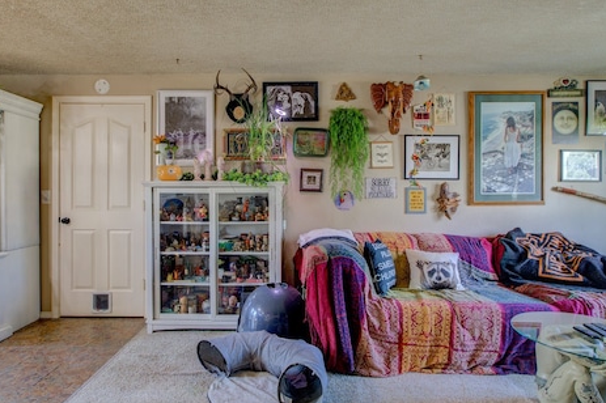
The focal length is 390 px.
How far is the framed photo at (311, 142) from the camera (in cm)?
360.4
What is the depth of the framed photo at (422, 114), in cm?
360.4
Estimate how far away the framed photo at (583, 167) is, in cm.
358.8
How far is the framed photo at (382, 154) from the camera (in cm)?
362.5
